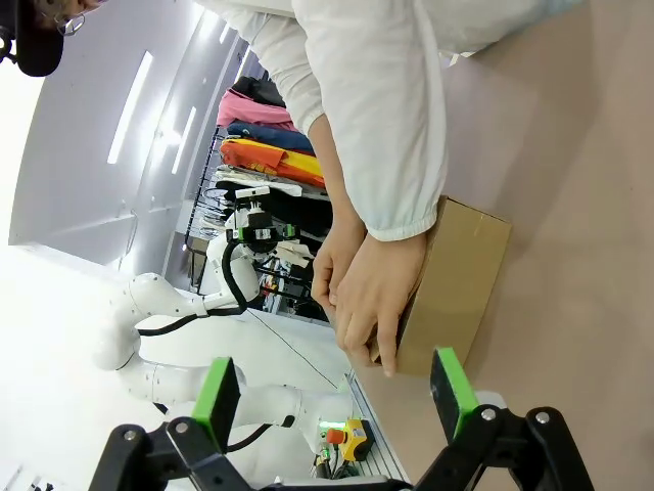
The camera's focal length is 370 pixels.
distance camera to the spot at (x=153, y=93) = 3282 mm
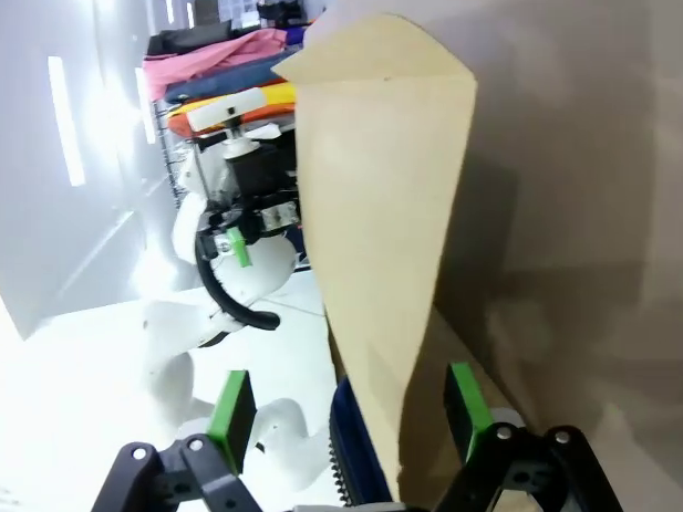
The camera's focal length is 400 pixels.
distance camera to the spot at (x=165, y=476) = 88 mm
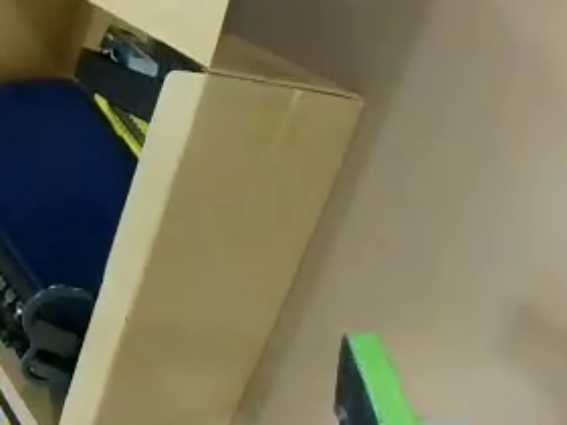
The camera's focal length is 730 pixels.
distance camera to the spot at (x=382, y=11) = 286 mm
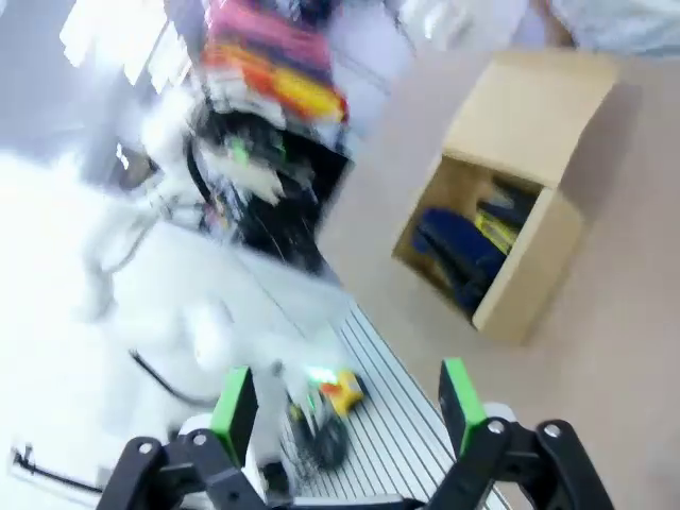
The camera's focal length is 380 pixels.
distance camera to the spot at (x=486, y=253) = 469 mm
